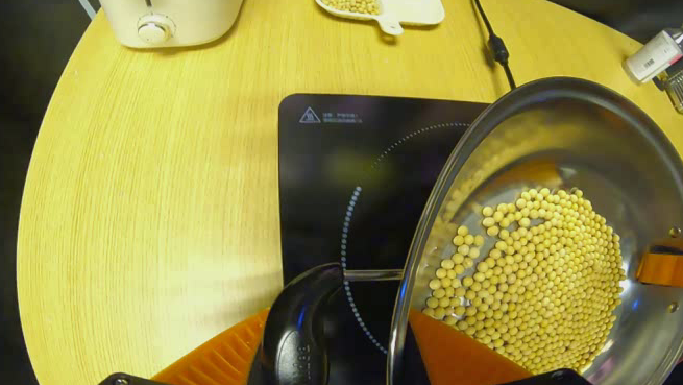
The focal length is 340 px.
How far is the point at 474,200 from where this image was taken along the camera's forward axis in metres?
0.175

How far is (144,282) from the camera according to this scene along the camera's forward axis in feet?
0.646

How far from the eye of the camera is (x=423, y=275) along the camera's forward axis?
16.6cm

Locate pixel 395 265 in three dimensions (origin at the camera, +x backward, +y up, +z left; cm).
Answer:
(-18.2, -4.7, -3.0)

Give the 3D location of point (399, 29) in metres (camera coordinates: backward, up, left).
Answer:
(-0.291, 0.182, -0.059)

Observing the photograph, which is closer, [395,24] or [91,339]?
[91,339]

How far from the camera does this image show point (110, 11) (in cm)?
19.7

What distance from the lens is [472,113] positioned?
0.754 feet

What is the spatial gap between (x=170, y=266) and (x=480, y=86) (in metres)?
0.331

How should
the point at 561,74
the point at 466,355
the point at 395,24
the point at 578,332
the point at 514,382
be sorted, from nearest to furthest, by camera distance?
the point at 514,382 < the point at 466,355 < the point at 578,332 < the point at 395,24 < the point at 561,74

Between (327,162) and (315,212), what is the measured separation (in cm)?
3.5

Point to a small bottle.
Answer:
(656, 56)

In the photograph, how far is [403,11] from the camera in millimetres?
308

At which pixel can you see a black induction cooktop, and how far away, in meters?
[339, 183], 0.196 meters

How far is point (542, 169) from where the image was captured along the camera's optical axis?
18.4 centimetres

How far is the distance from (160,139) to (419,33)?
0.283 metres

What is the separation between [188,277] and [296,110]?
148mm

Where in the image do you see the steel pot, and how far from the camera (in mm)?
(557,245), 182 mm

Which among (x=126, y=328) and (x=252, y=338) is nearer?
(x=252, y=338)

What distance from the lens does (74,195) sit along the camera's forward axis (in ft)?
0.658
